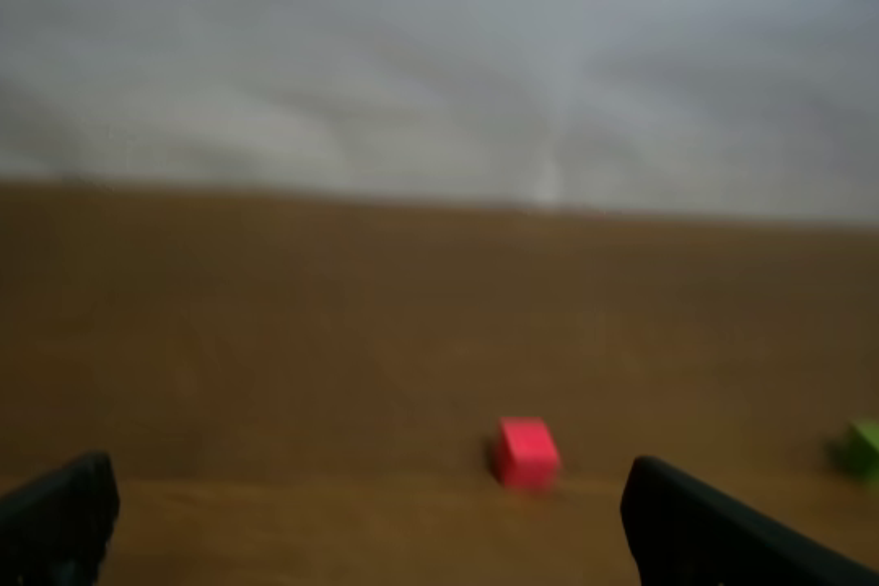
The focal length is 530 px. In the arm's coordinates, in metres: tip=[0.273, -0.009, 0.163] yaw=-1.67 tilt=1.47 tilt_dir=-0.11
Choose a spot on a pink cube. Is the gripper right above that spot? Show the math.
Pink cube: pixel (528, 454)
Going straight down, the gripper lands: below the image
Offset right in the image ≈ 0.100 m
Offset up in the image ≈ 0.141 m
Image right, in the arm's axes = (cos(yaw), sin(yaw)) = (cos(-1.67), sin(-1.67)) = (-0.099, -0.995)
Image up, in the arm's axes = (-sin(yaw), cos(yaw)) = (0.995, -0.099)
Move = offset right * image right + offset up * image up = 0.100 * (-0.099, -0.995) + 0.141 * (0.995, -0.099) = (0.130, -0.113) m
Goal = tip + move = (0.273, -0.009) + (0.130, -0.113) = (0.403, -0.122) m
Length of the move = sqrt(0.130^2 + (-0.113)^2) = 0.172 m
Lined up (within 0.02 m)? 0.172 >= 0.02, so no
